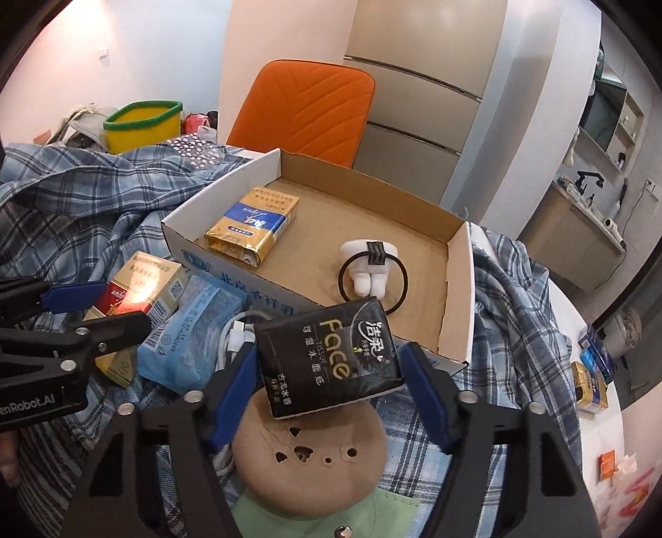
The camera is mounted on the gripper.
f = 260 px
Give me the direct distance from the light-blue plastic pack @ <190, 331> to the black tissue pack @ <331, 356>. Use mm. Roughly 75 millimeters
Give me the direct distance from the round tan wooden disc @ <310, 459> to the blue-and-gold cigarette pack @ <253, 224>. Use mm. Roughly 181 millimeters
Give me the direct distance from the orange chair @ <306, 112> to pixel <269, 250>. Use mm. Roughly 456 millimeters
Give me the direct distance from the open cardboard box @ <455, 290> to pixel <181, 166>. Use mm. Roughly 352 millimeters
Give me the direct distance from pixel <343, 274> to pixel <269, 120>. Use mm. Roughly 545 millimeters
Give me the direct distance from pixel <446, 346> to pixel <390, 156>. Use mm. Roughly 890 millimeters
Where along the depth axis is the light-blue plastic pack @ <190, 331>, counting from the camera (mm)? Roughly 117 millimeters
